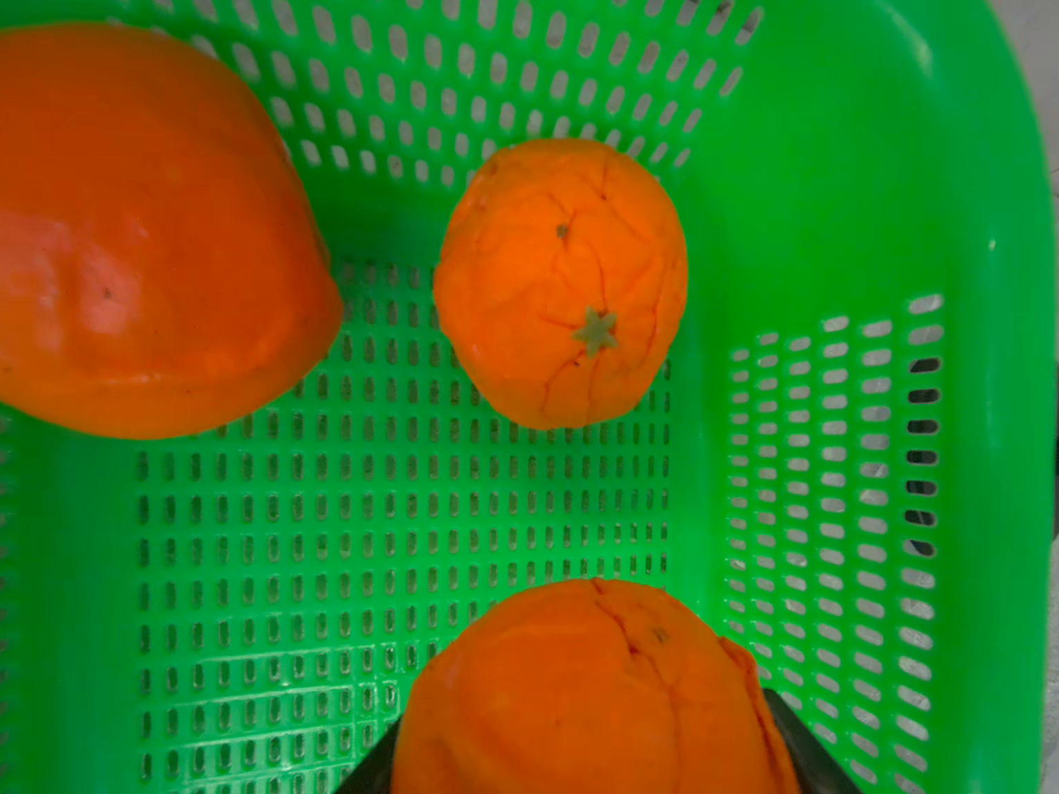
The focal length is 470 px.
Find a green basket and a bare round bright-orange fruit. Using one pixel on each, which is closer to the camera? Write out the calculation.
Green basket: pixel (204, 599), depth ~ 14.0 cm
Bare round bright-orange fruit: pixel (562, 265), depth ~ 10.0 cm
Depths: 10.0 < 14.0
Answer: bare round bright-orange fruit
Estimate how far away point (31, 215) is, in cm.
7.5
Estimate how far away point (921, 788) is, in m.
0.12
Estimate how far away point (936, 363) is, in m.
0.12
